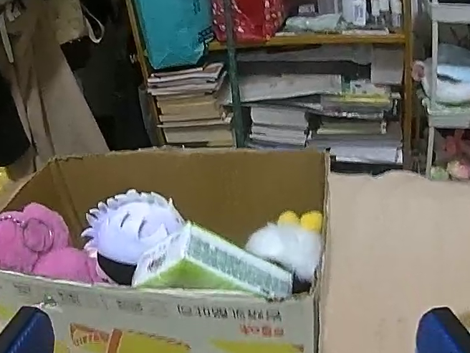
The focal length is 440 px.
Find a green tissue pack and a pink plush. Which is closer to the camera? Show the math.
Green tissue pack: at (195, 257), depth ≈ 21.6 cm
Pink plush: at (28, 241), depth ≈ 28.1 cm
Compare the depths: 21.6 < 28.1
Answer: green tissue pack
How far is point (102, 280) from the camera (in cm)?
29.7
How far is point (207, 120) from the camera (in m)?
1.172
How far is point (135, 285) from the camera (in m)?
0.237
